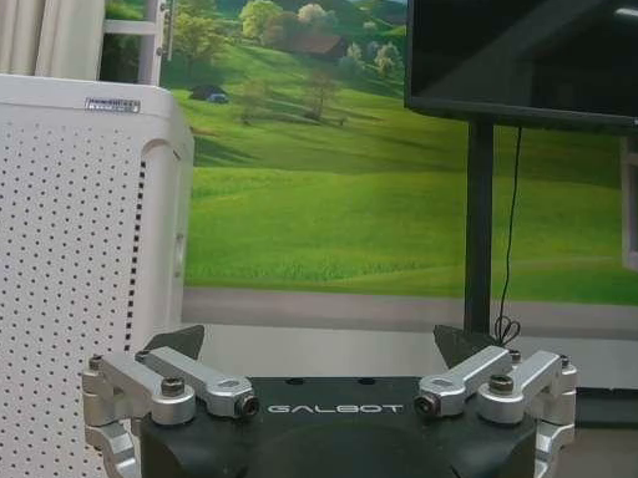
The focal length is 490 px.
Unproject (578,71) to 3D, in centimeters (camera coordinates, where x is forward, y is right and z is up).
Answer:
(99.2, 51.9, 33.6)

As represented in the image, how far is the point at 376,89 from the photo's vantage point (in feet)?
3.970

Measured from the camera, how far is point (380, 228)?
119.1cm

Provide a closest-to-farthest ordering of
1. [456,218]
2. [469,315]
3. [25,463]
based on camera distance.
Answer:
1. [25,463]
2. [469,315]
3. [456,218]

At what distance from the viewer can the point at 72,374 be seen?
59.8 cm

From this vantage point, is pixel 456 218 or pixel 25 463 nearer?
pixel 25 463

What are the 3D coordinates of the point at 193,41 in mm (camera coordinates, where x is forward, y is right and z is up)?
(1168, -307, 483)

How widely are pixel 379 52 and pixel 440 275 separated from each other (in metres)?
0.571

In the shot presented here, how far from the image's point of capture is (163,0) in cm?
116.5

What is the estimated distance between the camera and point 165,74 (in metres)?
1.155

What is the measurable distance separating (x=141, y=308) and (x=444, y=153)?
2.804ft

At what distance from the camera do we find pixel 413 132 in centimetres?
121.3

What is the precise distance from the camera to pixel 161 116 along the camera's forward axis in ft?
2.092

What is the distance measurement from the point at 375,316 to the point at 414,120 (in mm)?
490

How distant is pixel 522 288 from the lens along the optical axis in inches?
48.05

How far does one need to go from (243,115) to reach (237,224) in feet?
0.875

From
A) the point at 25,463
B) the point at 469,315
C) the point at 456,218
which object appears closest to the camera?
the point at 25,463

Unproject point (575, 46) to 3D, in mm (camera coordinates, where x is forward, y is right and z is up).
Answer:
(992, 513, 387)

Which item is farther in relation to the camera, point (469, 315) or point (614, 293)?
point (614, 293)

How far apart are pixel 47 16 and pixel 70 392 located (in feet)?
2.656

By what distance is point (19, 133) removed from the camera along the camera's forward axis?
0.606 m

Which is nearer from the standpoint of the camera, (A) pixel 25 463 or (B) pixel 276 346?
(A) pixel 25 463

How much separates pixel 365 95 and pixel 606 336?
2.741ft
